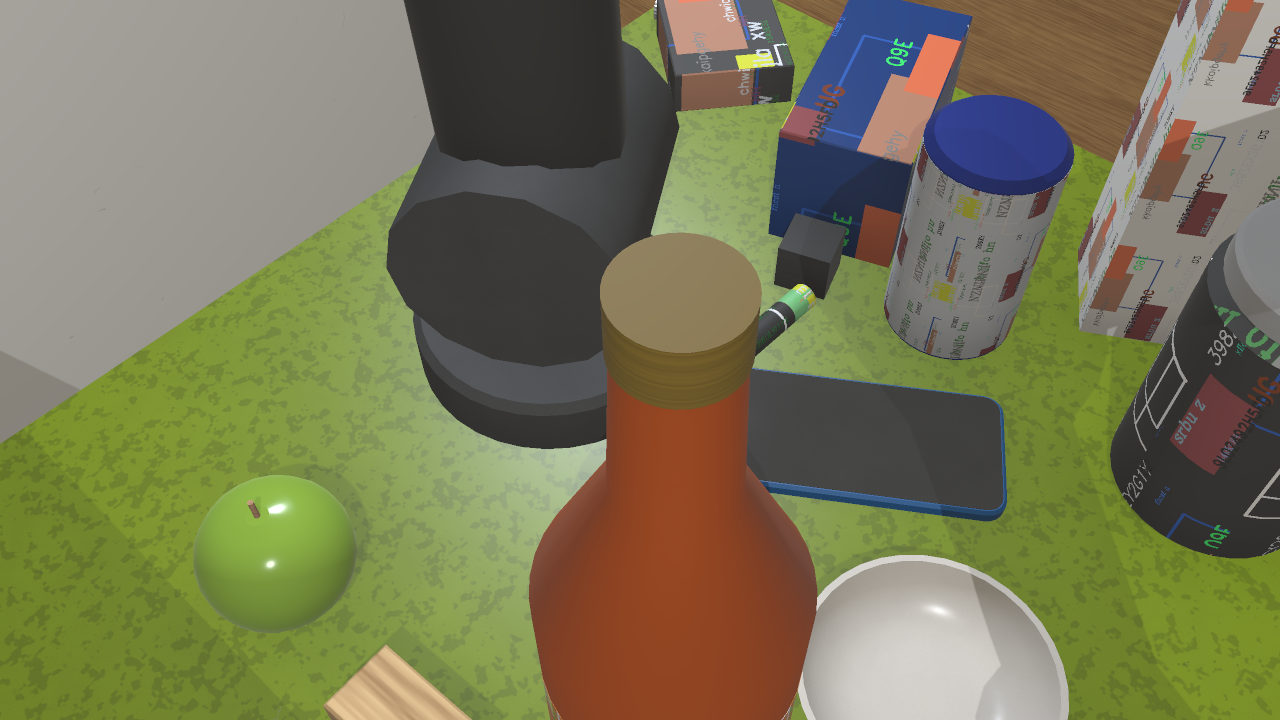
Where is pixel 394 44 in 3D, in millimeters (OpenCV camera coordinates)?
(-169, -217, 786)

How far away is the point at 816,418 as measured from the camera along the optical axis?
1.813ft

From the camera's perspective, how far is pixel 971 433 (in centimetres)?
54.6

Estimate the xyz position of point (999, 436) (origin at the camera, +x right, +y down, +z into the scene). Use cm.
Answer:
(17.1, 3.6, 54.5)

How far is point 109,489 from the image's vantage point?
541mm

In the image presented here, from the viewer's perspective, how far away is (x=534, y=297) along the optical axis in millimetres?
479

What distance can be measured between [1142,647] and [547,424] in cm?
27.7

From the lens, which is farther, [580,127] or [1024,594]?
[1024,594]

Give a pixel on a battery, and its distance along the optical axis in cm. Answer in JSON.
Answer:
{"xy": [783, 315], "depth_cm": 58.7}

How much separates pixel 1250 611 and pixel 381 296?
44.5 centimetres

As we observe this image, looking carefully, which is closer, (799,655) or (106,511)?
(799,655)

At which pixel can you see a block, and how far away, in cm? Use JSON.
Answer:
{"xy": [809, 254], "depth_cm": 59.3}

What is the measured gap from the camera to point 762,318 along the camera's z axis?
0.58 meters

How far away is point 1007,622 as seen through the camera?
18.79 inches

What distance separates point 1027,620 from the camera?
471 mm

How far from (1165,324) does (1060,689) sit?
0.22 meters

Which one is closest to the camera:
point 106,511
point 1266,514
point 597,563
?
point 597,563

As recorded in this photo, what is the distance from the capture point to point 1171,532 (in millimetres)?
508

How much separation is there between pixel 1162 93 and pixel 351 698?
431mm
